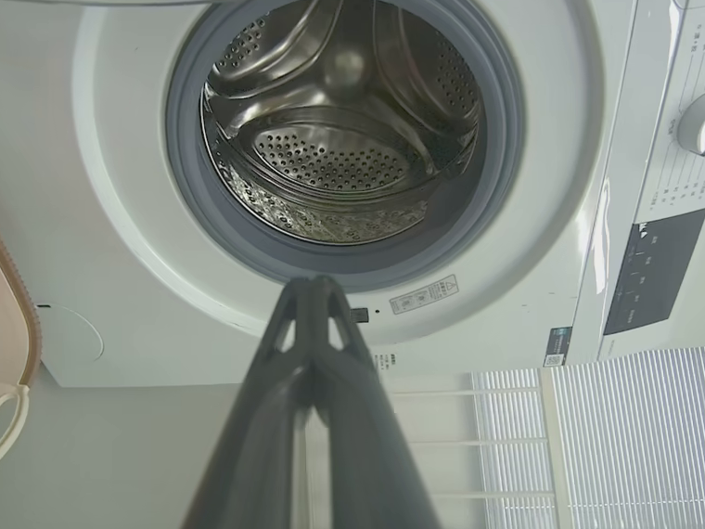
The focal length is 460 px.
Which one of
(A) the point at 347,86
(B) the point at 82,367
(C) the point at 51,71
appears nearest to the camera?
(C) the point at 51,71

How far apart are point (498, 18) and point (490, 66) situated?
0.123ft

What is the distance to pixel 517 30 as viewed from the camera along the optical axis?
0.374 metres

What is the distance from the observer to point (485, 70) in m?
0.393

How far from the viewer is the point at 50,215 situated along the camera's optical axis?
18.52 inches

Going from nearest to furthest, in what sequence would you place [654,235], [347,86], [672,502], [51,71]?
[51,71] → [654,235] → [347,86] → [672,502]

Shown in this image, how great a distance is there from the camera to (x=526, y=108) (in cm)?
40.8

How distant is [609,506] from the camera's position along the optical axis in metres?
1.614

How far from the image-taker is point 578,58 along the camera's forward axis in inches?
14.87

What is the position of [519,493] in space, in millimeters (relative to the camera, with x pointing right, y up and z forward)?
(612, -846, 1706)

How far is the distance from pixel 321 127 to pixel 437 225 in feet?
1.339

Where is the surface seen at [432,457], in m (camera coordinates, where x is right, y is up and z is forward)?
(0.314, -0.764, 1.827)

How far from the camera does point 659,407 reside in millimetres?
1624

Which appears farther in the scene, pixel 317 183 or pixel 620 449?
pixel 620 449

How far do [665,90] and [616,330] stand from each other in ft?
0.932

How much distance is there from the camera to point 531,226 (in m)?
0.478

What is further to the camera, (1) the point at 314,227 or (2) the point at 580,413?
(2) the point at 580,413

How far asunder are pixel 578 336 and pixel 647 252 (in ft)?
0.406

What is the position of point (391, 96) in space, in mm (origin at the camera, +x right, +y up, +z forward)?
(65, 283, 768)

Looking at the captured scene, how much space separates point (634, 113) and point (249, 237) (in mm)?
397

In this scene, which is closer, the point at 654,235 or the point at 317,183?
the point at 654,235

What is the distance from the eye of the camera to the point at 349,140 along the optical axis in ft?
2.757

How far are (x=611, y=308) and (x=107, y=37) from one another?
0.593 metres
